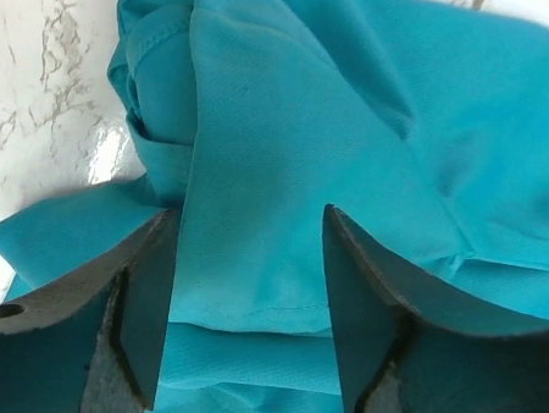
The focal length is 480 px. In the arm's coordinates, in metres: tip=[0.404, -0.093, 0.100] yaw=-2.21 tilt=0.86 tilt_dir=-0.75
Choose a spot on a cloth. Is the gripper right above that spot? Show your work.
Cloth: at (470, 135)
Spot straight below the gripper: (240, 212)
Offset right in the image ≈ 0.120 m
Offset up in the image ≈ 0.029 m
Image right, in the arm's axes = (cos(yaw), sin(yaw)) = (cos(-2.21), sin(-2.21)) = (-0.597, -0.803)
Image up, in the arm's axes = (-sin(yaw), cos(yaw)) = (0.803, -0.597)
Move = offset right * image right + offset up * image up = 0.120 * (-0.597, -0.803) + 0.029 * (0.803, -0.597) = (-0.048, -0.114) m
Goal = tip + move = (0.404, -0.093) + (-0.048, -0.114) = (0.356, -0.207) m
Distance to move = sqrt((-0.048)^2 + (-0.114)^2) = 0.124 m
Lined up (within 0.02 m)? 0.124 >= 0.02, so no
